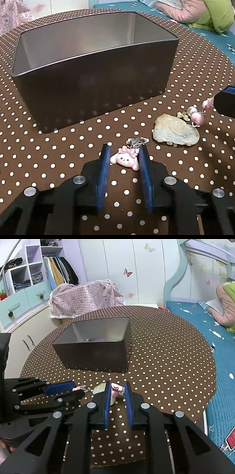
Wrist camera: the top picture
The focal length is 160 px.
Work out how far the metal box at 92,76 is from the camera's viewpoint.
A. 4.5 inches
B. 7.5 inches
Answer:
A.
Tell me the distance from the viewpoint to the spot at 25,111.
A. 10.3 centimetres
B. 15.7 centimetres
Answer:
B.
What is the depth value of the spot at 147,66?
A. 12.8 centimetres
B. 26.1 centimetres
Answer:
A.
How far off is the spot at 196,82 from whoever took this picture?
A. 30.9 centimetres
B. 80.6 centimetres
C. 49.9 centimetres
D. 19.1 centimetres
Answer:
D.
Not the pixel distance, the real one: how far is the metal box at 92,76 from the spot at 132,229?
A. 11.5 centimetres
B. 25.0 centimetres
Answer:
A.
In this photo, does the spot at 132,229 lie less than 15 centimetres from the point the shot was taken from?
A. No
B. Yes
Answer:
B.
